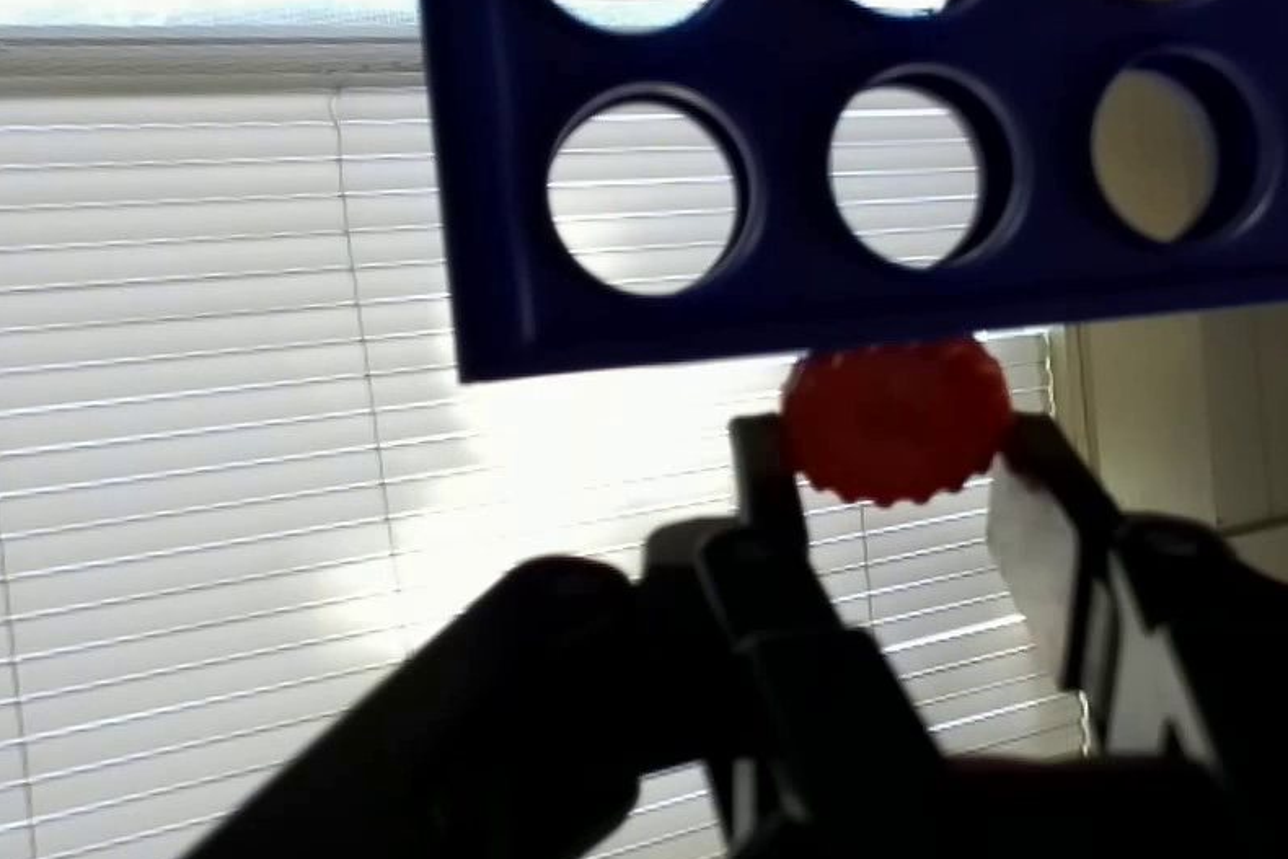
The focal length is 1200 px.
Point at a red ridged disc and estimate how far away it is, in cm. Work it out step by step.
Pixel: (892, 421)
Endpoints: (783, 435), (1012, 413)
Size in the image = √((1012 − 783)² + (435 − 413)²) = 230 px
True size ≈ 3.1 cm
Depth = focal length × true size / size in the image = 1200 × 3.1 / 230 = 16.2 cm
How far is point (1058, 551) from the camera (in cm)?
13.9
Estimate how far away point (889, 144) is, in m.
0.812
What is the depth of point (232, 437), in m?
0.677
